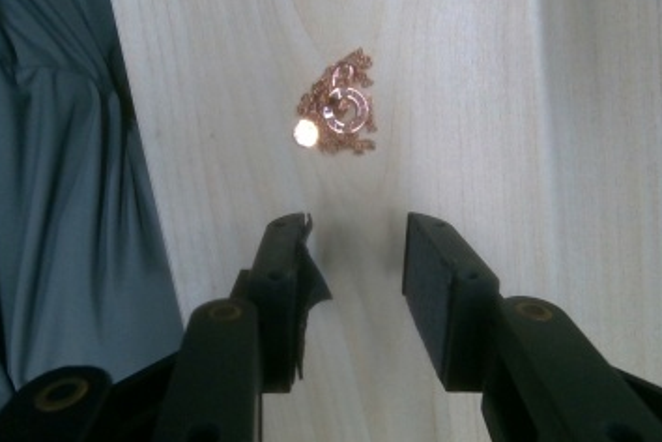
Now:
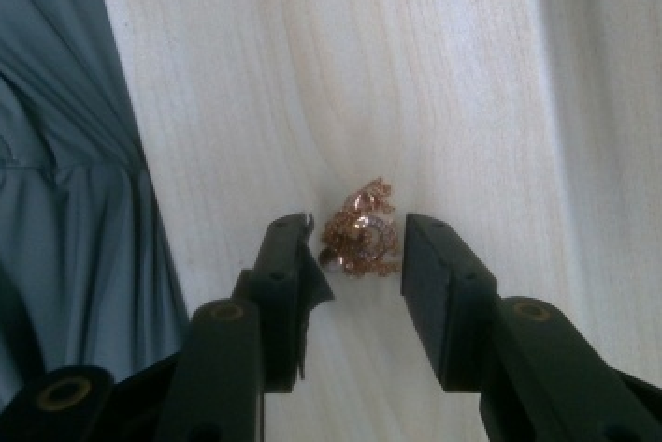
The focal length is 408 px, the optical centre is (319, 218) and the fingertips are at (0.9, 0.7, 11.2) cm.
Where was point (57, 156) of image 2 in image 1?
[18, 51]
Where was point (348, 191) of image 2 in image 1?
[328, 64]
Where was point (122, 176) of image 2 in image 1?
[91, 90]
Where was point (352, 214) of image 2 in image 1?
[330, 87]
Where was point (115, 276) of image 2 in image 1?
[77, 190]
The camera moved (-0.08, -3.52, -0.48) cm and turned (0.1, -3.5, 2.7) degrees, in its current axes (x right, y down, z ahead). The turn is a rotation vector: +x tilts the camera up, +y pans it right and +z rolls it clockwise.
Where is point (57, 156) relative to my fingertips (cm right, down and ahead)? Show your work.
Match in image 1: (18, 51)
Lens distortion: small
Without the rotation = (18, 51) rotated by (-0.1, 3.5, -2.7) degrees = (48, 72)
Shift in y = 72 - 156 = -84 px
Pixels from centre = 72 - 218 = -146 px
Depth = (focal length × move down - pixels from centre × move ahead) / shift = (408 × (-3.52) - (-146) × (-0.48)) / (-84) = (-1436.16 - 70.08) / (-84) = -1506.24 / (-84) = 17.9 cm
Right of the camera ≈ -11.6 cm
Down from the camera ≈ -2.8 cm
Offset = (right, down, depth) - fingertips = (-11.6, -2.8, 17.9) - (0.9, 0.7, 11.2) = (-12.5, -3.5, 6.7) cm
Between the fingers? no
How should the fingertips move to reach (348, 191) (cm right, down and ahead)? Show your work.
Match in image 1: (328, 64)
Lens distortion: small
Without the rotation = (328, 64) rotated by (-0.1, 3.5, -2.7) degrees = (346, 64)
Shift in y = 64 - 191 = -127 px
Pixels from centre = 64 - 218 = -154 px
Depth = (focal length × move down - pixels from centre × move ahead) / shift = (408 × (-3.52) - (-154) × (-0.48)) / (-127) = (-1436.16 - 73.92) / (-127) = -1510.08 / (-127) = 11.9 cm
Right of the camera = (x - centre x) × depth / focal length = (348 - 319) × 11.9 / 408 = 0.8 cm
Down from the camera = (y - centre y) × depth / focal length = (191 - 218) × 11.9 / 408 = -0.8 cm
Offset = (right, down, depth) - fingertips = (0.8, -0.8, 11.9) - (0.9, 0.7, 11.2) = (-0.1, -1.5, 0.7) cm
Between the fingers? maybe
